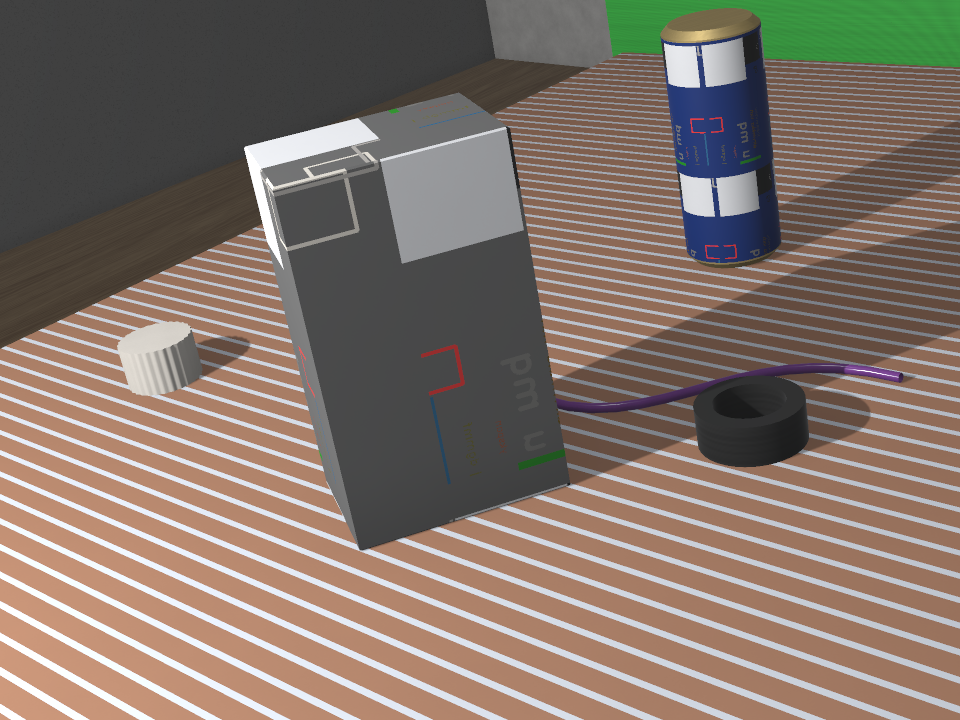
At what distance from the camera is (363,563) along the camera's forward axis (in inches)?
24.60

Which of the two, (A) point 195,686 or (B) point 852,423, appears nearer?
(A) point 195,686

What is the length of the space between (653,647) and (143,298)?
1.707 feet

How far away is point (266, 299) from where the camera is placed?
91.9cm

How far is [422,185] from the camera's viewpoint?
0.584 m

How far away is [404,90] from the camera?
4561 mm

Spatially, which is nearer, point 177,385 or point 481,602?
point 481,602

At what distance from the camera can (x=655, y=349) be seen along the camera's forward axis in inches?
29.97

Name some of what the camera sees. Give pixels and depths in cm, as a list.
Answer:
- can [722, 136]: 80.2 cm

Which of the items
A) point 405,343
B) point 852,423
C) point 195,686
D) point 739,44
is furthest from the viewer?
point 739,44

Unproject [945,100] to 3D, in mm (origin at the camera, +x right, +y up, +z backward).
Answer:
(320, 178, -1039)

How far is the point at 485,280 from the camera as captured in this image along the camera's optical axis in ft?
1.988

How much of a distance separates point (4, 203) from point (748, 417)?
3417 mm

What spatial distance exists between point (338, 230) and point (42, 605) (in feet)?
0.689

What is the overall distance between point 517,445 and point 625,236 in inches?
11.92

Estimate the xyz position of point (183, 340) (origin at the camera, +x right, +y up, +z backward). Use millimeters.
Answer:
(-160, 11, -815)

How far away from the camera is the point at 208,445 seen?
0.750 metres

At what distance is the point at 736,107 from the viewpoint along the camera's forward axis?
79.6cm
